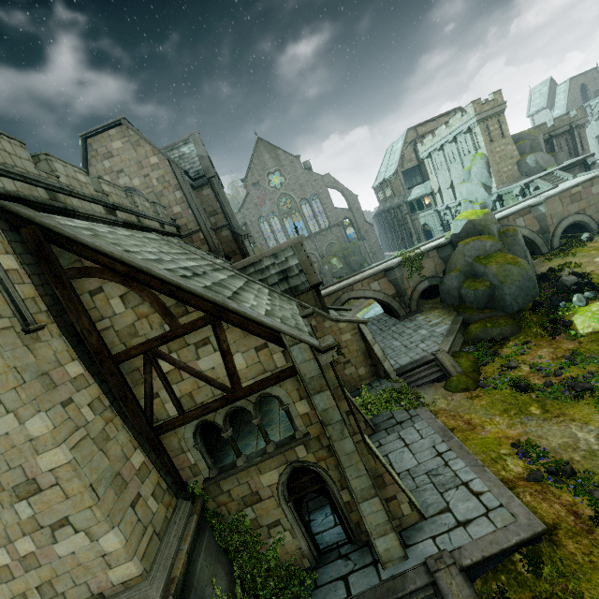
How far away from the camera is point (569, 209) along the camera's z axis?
27312 millimetres

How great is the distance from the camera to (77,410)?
7031mm

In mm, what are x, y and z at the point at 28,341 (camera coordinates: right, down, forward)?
(-6089, 936, 6730)

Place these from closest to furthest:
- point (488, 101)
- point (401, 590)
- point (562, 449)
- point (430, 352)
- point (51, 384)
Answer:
point (51, 384) < point (401, 590) < point (562, 449) < point (430, 352) < point (488, 101)

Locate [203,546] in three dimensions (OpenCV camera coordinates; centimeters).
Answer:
(-274, 704, 855)

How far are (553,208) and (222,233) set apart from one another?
29.7m

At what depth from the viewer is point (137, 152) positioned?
21.1 meters

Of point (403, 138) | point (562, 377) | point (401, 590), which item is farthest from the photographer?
point (403, 138)

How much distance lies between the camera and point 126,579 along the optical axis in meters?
6.50

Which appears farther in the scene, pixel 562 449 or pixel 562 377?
pixel 562 377

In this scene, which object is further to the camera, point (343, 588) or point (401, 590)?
point (343, 588)

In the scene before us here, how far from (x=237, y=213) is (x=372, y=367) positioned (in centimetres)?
4594

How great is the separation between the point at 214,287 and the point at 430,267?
880 inches

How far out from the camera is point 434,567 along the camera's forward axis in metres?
8.38

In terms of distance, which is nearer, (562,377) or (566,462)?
(566,462)

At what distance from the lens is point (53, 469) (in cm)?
623

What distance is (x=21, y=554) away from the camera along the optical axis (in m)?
6.33

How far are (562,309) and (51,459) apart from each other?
24.3 m

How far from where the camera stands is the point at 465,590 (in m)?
7.92

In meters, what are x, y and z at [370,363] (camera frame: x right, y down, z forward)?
(4.49, 4.07, 19.02)

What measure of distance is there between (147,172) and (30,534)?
2120 cm

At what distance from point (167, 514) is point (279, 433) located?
391 centimetres

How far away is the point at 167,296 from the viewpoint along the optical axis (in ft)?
26.8
